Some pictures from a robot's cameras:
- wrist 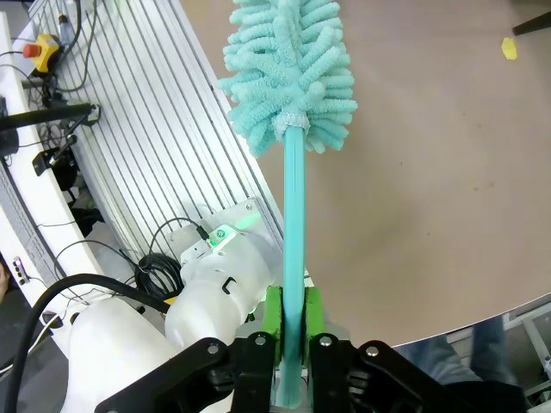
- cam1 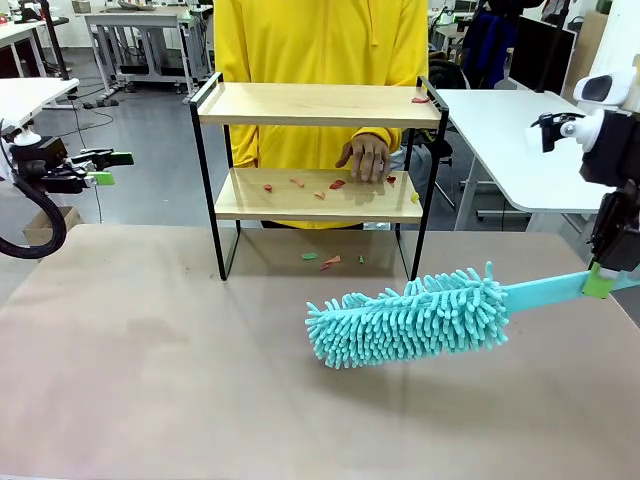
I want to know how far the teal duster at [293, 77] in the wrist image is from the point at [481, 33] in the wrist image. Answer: A string stretched from the teal duster at [293, 77] in the wrist image to the point at [481, 33] in the wrist image would measure 11.4 inches.
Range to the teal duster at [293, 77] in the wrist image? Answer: Seen from the camera, the teal duster at [293, 77] in the wrist image lies at a depth of 5.8 inches.
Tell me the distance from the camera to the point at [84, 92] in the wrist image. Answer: The point at [84, 92] in the wrist image lies at roughly 24.7 inches from the camera.
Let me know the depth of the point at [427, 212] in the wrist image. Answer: The point at [427, 212] in the wrist image appears at a camera distance of 14.1 inches.
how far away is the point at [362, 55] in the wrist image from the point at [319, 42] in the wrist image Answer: The 3D distance between the point at [319, 42] in the wrist image and the point at [362, 55] in the wrist image comes to 8.6 inches.
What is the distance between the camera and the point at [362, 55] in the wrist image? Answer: The distance from the camera to the point at [362, 55] in the wrist image is 12.6 inches.
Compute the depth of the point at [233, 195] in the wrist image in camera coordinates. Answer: Along the camera's viewing axis, the point at [233, 195] in the wrist image is 23.8 inches out.
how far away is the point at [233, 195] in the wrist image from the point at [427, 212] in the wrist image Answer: distance from the point at [427, 212] in the wrist image to the point at [233, 195] in the wrist image is roughly 14.3 inches
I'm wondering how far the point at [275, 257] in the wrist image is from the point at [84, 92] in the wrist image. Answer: In the real scene, the point at [84, 92] in the wrist image and the point at [275, 257] in the wrist image are separated by 23.2 inches, point to point.
